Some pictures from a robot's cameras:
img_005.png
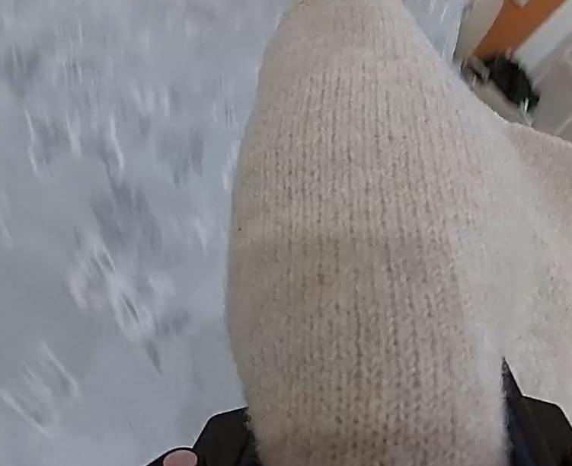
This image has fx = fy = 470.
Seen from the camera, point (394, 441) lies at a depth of 7 cm.
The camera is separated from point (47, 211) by 49 cm.
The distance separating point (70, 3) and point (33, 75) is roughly 24 cm.
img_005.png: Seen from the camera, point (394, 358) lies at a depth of 8 cm.
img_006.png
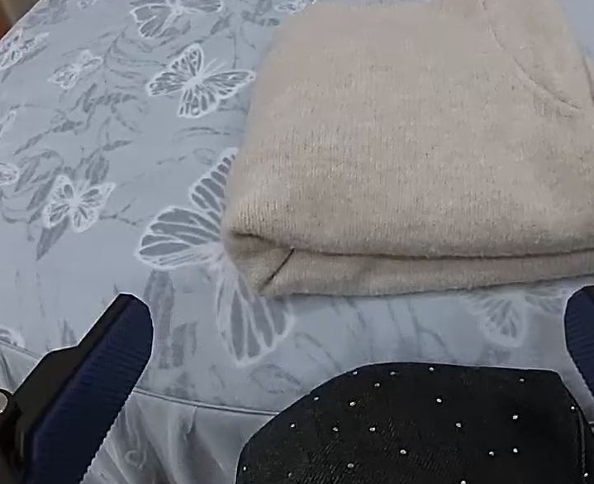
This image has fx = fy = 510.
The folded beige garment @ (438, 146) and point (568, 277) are 11 cm apart.
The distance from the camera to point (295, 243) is 25 cm.
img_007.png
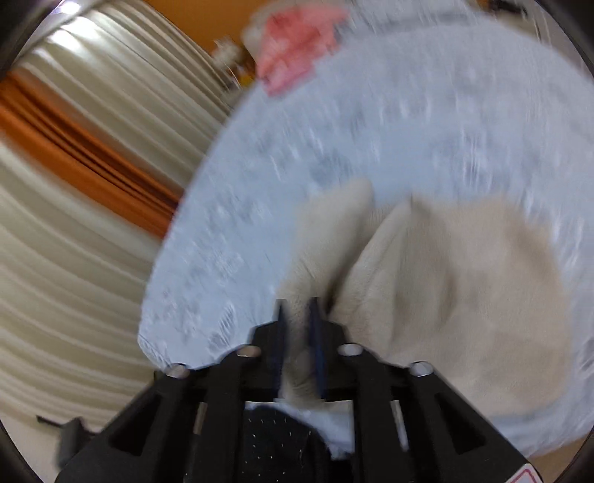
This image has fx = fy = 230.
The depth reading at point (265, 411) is 26 cm.
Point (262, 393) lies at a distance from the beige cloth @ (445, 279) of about 22 cm.
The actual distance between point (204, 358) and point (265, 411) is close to 20 cm.
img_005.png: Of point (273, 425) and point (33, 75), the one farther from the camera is point (33, 75).
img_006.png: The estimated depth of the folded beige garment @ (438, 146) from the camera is 25 cm.
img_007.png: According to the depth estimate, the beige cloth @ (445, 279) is 20 cm from the camera.
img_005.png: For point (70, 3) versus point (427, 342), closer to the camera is point (427, 342).
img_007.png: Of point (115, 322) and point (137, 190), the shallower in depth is point (115, 322).
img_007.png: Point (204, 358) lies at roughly 40 cm from the camera.
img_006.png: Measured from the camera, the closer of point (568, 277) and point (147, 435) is point (568, 277).
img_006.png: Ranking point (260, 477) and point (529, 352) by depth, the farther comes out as point (529, 352).
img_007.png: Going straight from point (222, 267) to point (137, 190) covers 112 cm.
